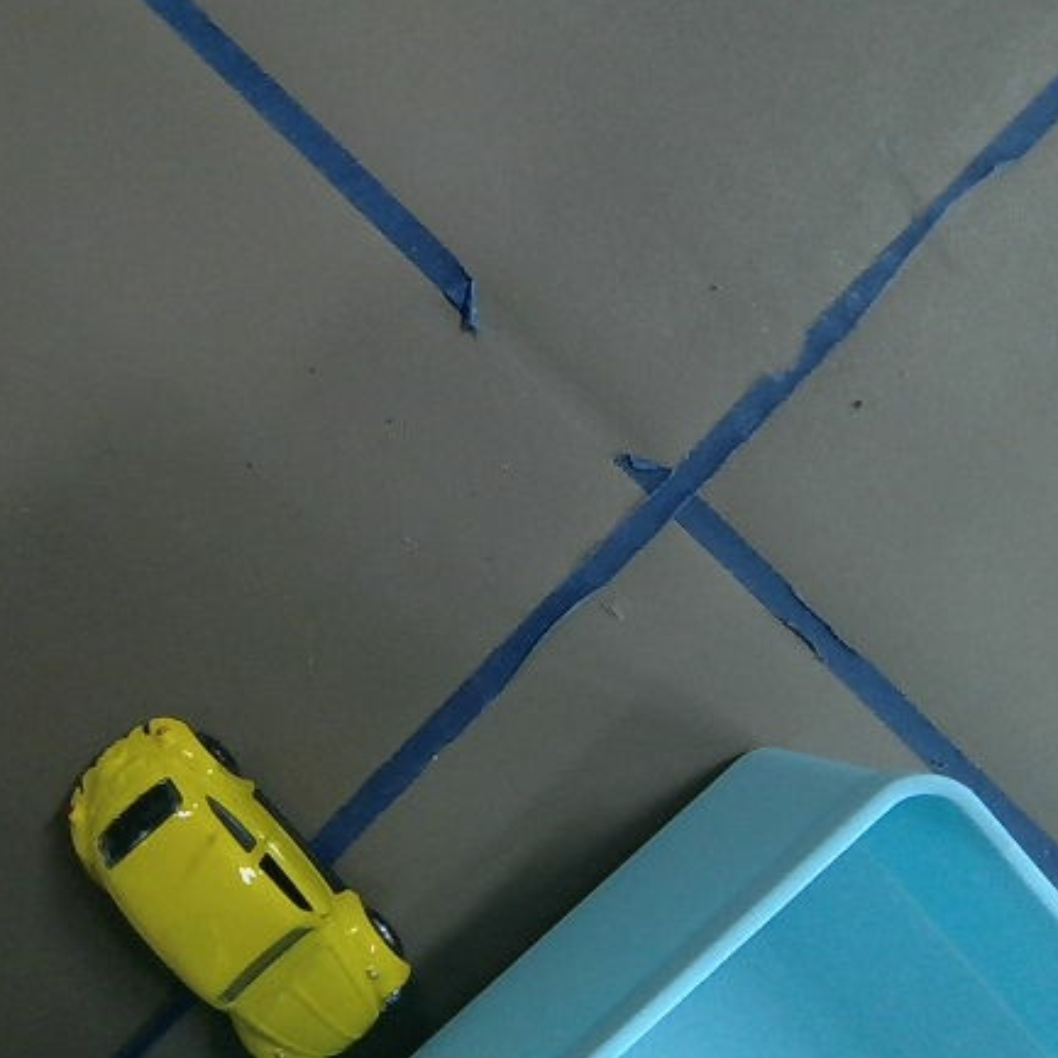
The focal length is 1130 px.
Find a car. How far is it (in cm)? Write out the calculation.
Pixel: (177, 836)
Edges: (103, 756), (360, 1034)
Apparent size = sqrt((360 - 103)**2 + (1034 - 756)**2) = 379 px
Real size ~ 10.3 cm
Depth = focal length * real size / apparent size = 1130 * 10.3 / 379 = 30.7 cm
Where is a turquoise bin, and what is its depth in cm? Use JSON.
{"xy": [834, 954], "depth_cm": 33.3}
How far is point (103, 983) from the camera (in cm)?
32.9
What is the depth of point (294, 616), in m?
0.331
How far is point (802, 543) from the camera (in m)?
0.336
